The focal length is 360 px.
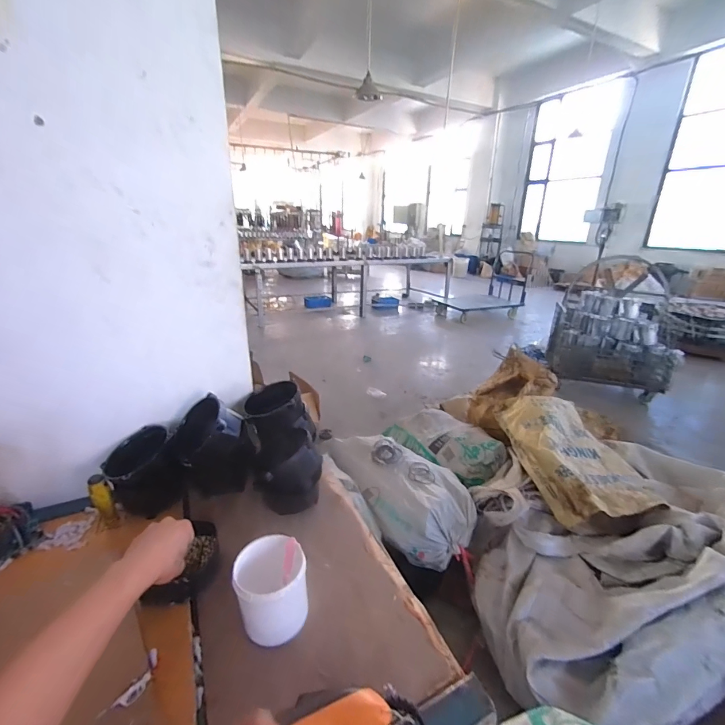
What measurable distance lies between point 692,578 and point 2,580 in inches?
63.31

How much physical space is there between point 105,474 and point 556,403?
6.044 feet

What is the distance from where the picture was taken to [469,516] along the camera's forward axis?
1.382m

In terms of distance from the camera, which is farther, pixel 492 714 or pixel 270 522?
pixel 270 522

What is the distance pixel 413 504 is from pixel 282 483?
0.835 m

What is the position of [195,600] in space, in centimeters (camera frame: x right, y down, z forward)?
(-25.9, 36.7, 56.3)

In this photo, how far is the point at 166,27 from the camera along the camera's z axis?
0.596m

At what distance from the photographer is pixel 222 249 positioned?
73.0 cm

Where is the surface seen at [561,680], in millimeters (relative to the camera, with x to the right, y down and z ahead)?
(539, 860, 984)

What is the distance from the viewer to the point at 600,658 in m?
0.995

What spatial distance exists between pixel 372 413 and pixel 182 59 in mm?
2497

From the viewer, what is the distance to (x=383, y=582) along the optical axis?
1.916 feet

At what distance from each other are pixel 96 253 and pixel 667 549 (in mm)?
1797

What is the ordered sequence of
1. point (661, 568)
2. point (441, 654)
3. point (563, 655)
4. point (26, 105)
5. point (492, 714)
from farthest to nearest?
point (661, 568) > point (563, 655) > point (26, 105) > point (441, 654) > point (492, 714)

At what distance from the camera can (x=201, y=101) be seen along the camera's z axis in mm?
642

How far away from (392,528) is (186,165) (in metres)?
1.262

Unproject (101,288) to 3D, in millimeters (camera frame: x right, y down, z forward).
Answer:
(-493, -139, 687)

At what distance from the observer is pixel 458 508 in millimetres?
1369

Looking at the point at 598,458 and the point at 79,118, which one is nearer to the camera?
the point at 79,118

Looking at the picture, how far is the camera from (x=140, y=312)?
28.60 inches

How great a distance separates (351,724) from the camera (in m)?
0.398

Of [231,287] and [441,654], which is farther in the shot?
[231,287]

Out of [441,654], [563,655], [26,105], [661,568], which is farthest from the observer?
[661,568]
